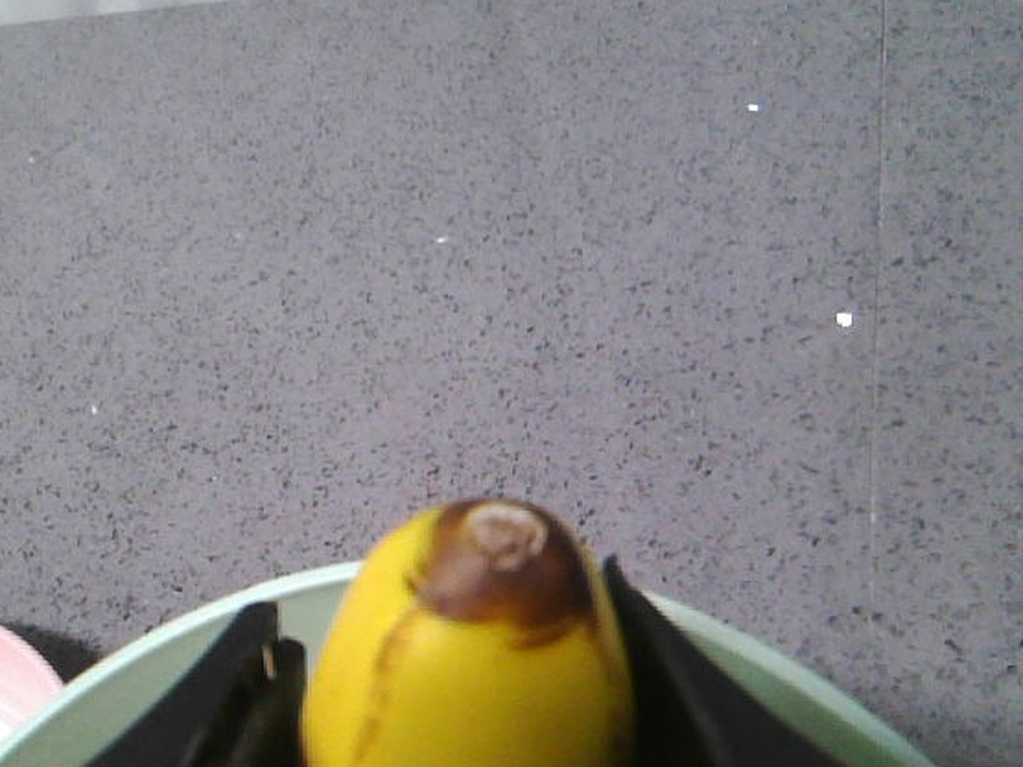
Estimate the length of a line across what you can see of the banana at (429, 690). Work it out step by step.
True span ~ 3.2 cm
Edge pixels: (308, 690), (631, 690)
Span in pixels = 631 - 308 = 323 px
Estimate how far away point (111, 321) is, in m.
0.39
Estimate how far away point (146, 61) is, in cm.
51.6
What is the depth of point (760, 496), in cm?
26.1
